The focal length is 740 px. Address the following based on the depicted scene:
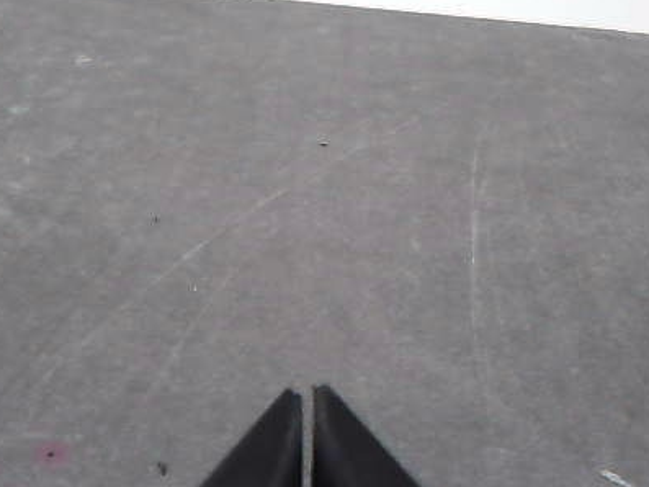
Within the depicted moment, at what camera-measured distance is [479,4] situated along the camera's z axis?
0.676 meters

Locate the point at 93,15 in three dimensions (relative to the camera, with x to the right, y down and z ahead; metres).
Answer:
(-0.186, -0.184, 0.592)

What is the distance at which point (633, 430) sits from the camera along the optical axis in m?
0.284

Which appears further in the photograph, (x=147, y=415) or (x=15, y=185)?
(x=15, y=185)

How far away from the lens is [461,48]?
0.621 metres

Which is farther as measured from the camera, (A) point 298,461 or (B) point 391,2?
(B) point 391,2

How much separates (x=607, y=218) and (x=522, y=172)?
0.058 metres

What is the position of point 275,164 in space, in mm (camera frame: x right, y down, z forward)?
(-28, -46, 422)

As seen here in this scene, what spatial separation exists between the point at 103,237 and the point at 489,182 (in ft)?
0.724

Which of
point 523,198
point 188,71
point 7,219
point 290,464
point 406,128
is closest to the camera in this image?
point 290,464

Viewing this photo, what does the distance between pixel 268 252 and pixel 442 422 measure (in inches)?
4.74

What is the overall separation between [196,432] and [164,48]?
0.369 meters

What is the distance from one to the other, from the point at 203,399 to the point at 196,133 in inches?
8.50

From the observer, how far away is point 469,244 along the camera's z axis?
37.6 cm

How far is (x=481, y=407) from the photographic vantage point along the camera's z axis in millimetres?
284

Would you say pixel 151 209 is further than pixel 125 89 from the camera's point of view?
No

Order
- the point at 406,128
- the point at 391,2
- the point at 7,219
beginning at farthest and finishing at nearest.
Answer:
1. the point at 391,2
2. the point at 406,128
3. the point at 7,219

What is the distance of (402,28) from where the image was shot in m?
0.646

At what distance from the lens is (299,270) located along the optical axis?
0.343 meters

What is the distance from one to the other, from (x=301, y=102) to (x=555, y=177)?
0.171 meters

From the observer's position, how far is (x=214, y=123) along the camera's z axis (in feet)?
1.501

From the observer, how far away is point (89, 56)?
52.4cm

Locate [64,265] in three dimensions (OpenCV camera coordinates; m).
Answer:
(-0.115, 0.010, 0.326)
